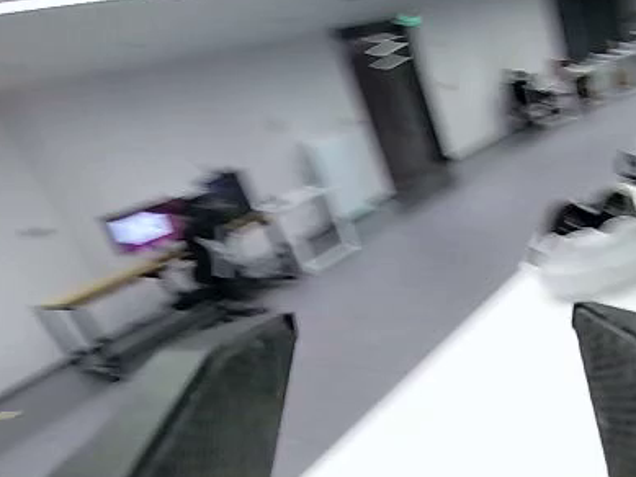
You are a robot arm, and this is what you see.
Find the distance between the point at (x=201, y=469) and the camera. about 6.6 centimeters
Between the point at (x=270, y=440) and the point at (x=618, y=459), what's the distance? about 6.0 centimeters
What's the length of the vector from the point at (x=268, y=330) to the point at (x=185, y=464)? about 3.0 centimeters
Can you measure the point at (x=201, y=469) to the point at (x=427, y=383)? about 56.4 centimeters
Determine whether the point at (x=270, y=440) or the point at (x=185, y=464) is closer to the camera. the point at (x=185, y=464)
distance from camera to the point at (x=618, y=459)? about 7.1 centimeters
Tell me how far into the scene the point at (x=239, y=378) sits, measured from the camera. about 7.8 centimeters
Estimate depth: the point at (x=427, y=383). about 58.8 centimeters
